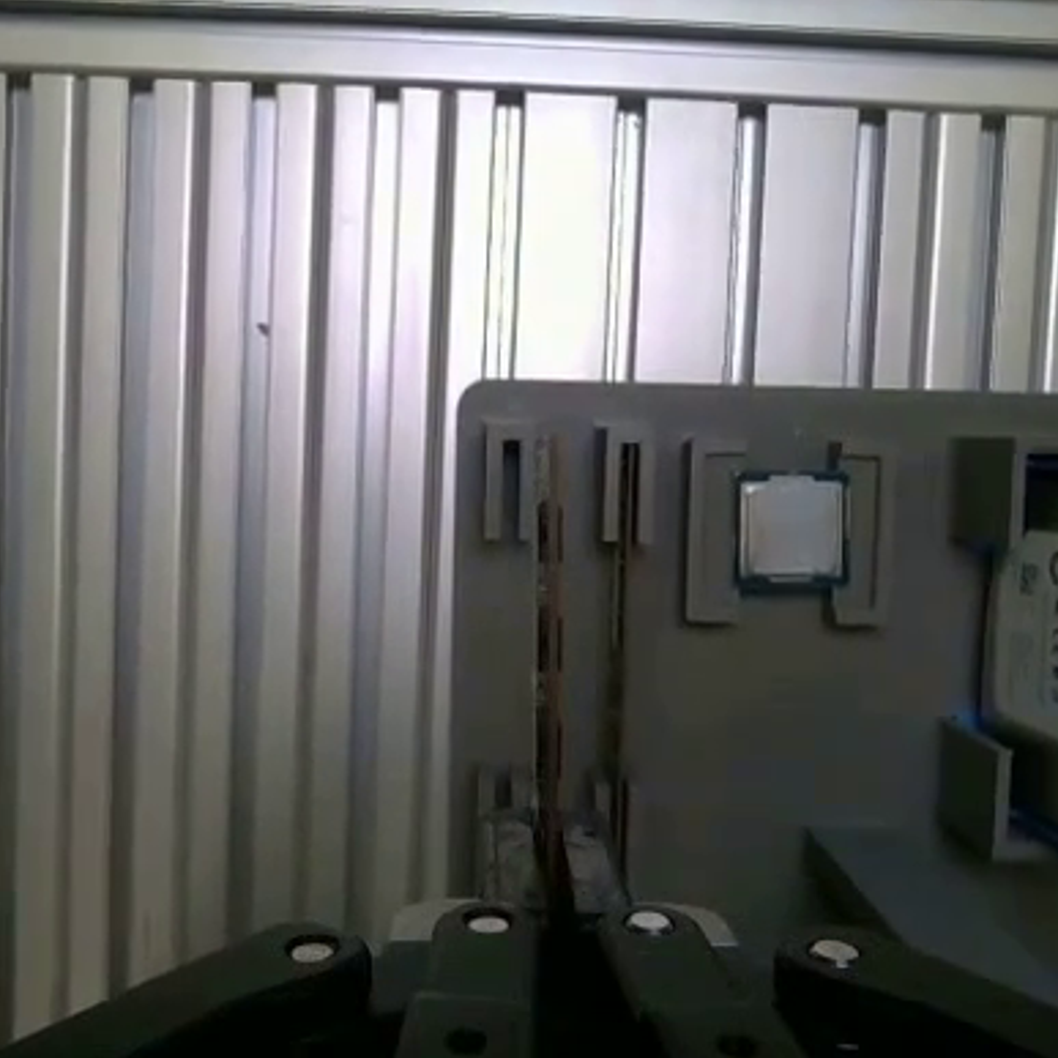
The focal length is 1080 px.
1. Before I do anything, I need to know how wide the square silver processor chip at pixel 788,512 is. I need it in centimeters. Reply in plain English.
About 3.3 cm across.
